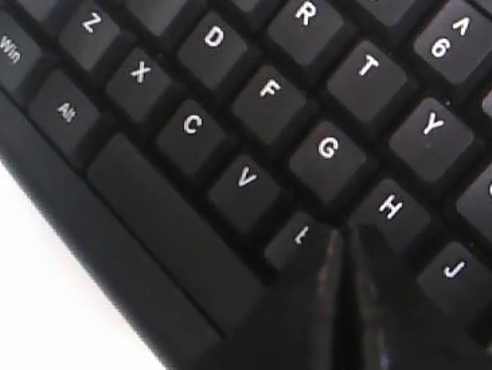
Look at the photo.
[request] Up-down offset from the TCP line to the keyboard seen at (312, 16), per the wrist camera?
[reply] 0.044 metres up
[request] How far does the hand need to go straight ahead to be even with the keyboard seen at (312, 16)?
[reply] approximately 0.048 metres
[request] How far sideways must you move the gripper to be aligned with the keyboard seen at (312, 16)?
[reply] 0.007 metres to the left
